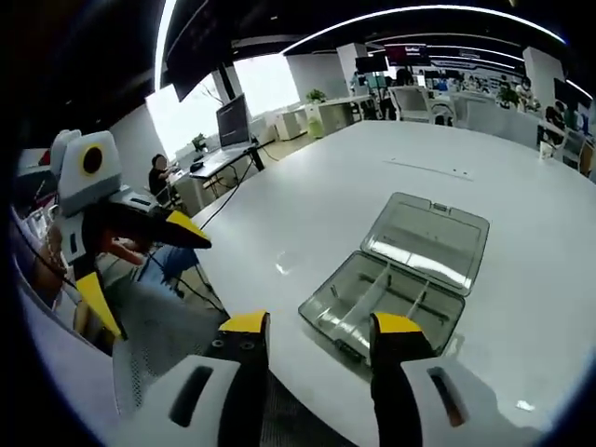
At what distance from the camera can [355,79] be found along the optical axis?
3.481m

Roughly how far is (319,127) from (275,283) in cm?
397.8

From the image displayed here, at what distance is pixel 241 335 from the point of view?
7.2cm

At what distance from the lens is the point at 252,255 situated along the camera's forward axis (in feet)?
1.268

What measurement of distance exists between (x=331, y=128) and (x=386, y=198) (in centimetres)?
388.5

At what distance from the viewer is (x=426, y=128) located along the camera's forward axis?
791 millimetres

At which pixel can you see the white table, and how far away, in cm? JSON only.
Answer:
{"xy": [307, 205], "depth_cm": 48.1}

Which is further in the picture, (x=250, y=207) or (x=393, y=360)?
(x=250, y=207)

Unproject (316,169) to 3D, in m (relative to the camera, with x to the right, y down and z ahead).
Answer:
(0.011, -0.201, 0.654)

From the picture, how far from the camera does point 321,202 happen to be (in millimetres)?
472

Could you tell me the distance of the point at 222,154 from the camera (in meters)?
0.922

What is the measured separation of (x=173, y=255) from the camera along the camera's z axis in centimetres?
90.1

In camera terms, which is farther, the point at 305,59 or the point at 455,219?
the point at 305,59

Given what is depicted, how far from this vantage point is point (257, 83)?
12.631 feet

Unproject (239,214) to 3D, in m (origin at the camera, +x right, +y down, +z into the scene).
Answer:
(-0.214, -0.038, 0.547)

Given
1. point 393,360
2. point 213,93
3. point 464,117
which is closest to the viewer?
point 393,360

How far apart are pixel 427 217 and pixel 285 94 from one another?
5.560 meters

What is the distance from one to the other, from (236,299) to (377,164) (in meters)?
0.532
